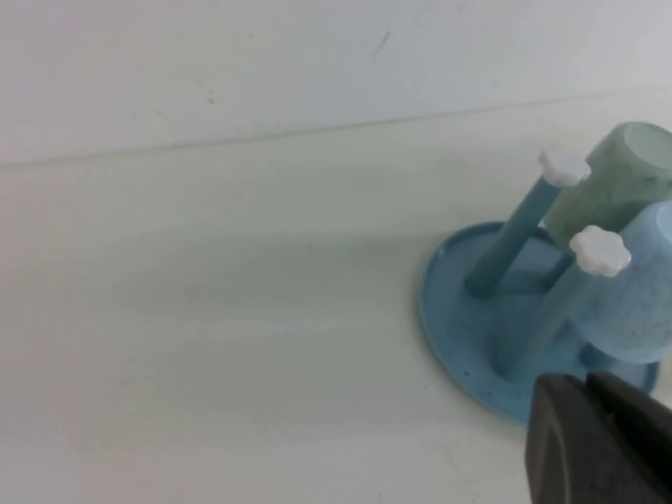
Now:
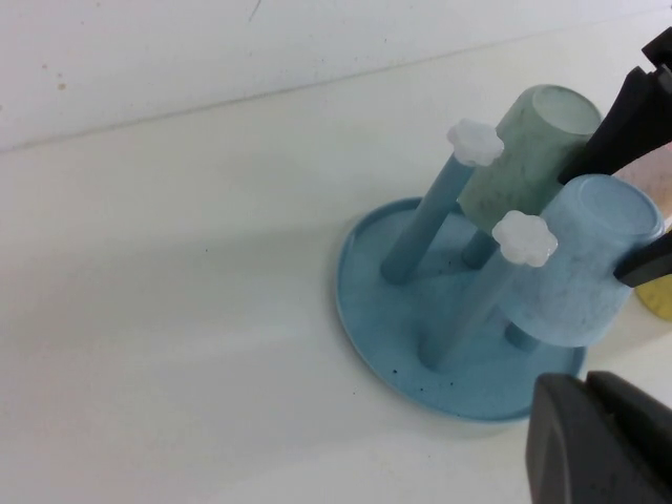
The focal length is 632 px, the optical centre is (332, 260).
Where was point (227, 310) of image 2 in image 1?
[321, 298]
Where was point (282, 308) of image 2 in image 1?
[370, 304]
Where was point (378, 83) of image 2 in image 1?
[483, 118]
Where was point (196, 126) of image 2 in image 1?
[313, 141]
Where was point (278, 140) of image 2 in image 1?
[384, 159]
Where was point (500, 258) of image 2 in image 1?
[575, 269]
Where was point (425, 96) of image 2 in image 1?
[527, 133]
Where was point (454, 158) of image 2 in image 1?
[542, 178]
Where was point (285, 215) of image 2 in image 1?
[381, 225]
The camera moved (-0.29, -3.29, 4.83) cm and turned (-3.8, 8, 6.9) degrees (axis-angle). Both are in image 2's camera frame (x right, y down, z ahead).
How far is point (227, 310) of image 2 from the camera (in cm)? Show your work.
In image 1: (321, 298)
Lens distortion: small
Without the rotation = (321, 298) rotated by (3.8, -8, -6.9) degrees = (234, 263)
Shift in y = 263 − 310 = -47 px
Pixels from centre = 263 − 260 = 3 px
Depth = (focal length × move down − pixels from centre × move ahead) ÷ shift = (632 × (-3.29) − 3 × 4.83) ÷ (-47) = (-2079.28 − 14.49) ÷ (-47) = -2093.77 ÷ (-47) = 44.5 cm
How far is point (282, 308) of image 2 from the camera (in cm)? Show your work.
In image 1: (370, 304)
Lens distortion: small
Without the rotation = (370, 304) rotated by (3.8, -8, -6.9) degrees = (284, 263)
Shift in y = 263 − 308 = -45 px
Pixels from centre = 263 − 260 = 3 px
Depth = (focal length × move down − pixels from centre × move ahead) ÷ shift = (632 × (-3.29) − 3 × 4.83) ÷ (-45) = (-2079.28 − 14.49) ÷ (-45) = -2093.77 ÷ (-45) = 46.5 cm
